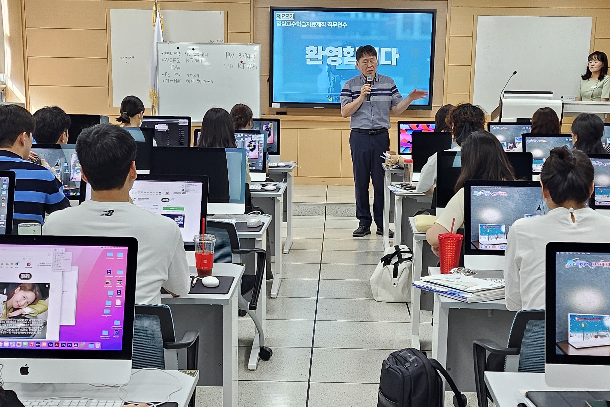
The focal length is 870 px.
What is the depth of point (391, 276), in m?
5.94
